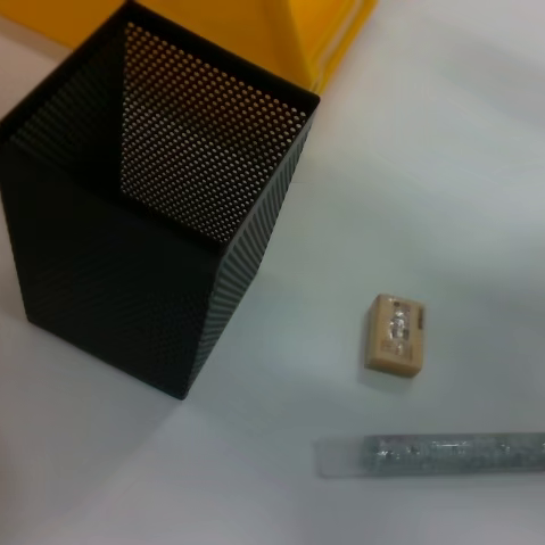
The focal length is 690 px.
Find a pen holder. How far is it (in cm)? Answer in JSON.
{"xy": [145, 228], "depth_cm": 19.4}
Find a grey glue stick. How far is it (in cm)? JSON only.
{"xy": [468, 454], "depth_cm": 28.0}
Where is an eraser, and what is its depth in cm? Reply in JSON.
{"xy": [396, 335], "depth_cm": 29.6}
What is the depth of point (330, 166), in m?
0.357
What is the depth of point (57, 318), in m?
0.262
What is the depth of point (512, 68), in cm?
42.3
